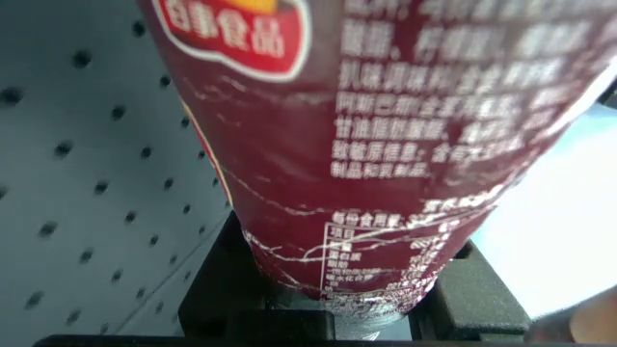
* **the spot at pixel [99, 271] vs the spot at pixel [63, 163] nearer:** spot at pixel [63, 163]
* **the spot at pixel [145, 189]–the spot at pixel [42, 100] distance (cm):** 5.9
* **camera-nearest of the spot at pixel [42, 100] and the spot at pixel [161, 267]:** spot at pixel [42, 100]
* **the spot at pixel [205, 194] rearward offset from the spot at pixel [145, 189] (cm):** 3.9
